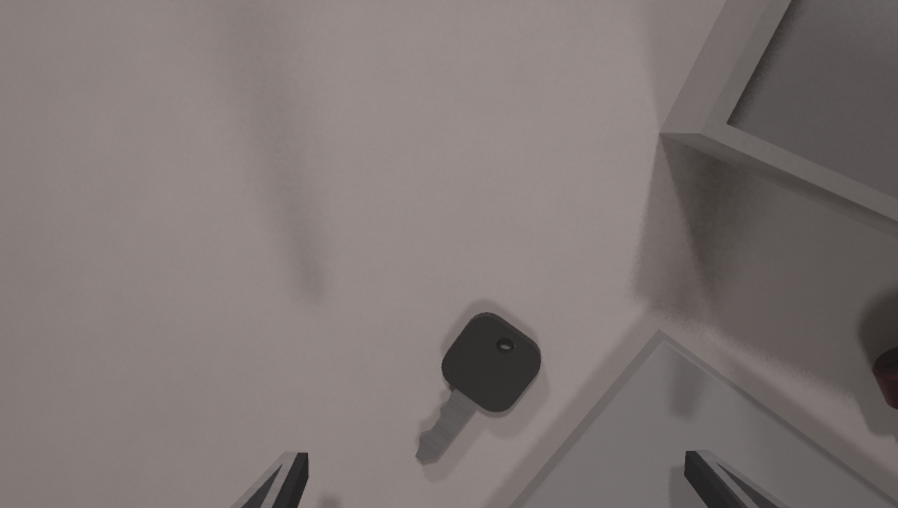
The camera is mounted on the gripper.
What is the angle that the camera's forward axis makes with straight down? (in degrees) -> 14
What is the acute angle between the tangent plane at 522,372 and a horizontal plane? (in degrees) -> 0
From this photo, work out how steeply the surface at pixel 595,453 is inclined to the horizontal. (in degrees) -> 0
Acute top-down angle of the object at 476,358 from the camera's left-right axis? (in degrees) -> 55
